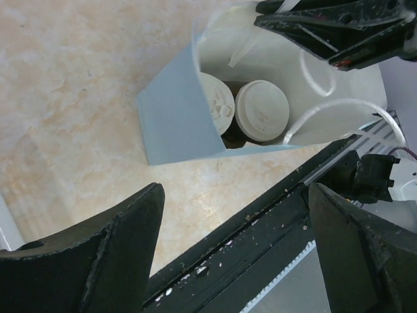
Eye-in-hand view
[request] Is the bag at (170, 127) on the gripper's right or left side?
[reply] The bag at (170, 127) lies to the gripper's left.
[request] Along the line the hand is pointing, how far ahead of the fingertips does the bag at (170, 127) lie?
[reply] For the fingertips to be even with the bag at (170, 127), the arm must advance 154 mm.
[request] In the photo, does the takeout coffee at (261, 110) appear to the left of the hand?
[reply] Nope
